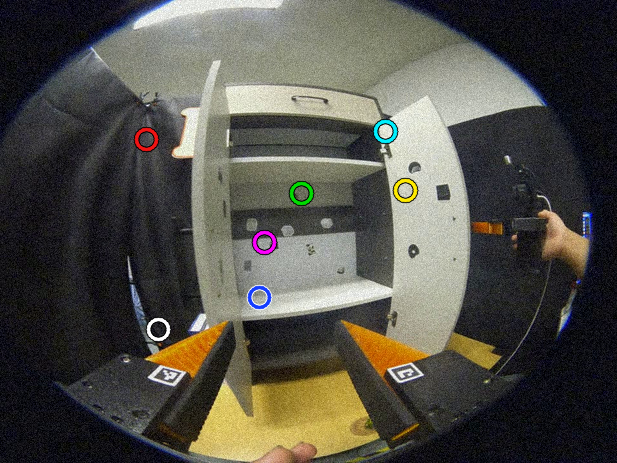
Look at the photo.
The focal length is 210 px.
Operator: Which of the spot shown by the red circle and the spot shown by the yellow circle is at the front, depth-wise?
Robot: spot shown by the yellow circle
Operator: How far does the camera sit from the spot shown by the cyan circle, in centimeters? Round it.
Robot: 54
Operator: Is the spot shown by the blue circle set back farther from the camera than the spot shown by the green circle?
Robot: no
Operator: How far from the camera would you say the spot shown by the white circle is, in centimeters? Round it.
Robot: 62
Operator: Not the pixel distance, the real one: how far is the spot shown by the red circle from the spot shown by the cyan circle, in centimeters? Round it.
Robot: 98
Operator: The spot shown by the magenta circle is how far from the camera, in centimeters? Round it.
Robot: 73
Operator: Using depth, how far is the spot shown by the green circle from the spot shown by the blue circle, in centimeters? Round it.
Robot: 45
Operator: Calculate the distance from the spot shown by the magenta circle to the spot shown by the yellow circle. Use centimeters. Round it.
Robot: 51
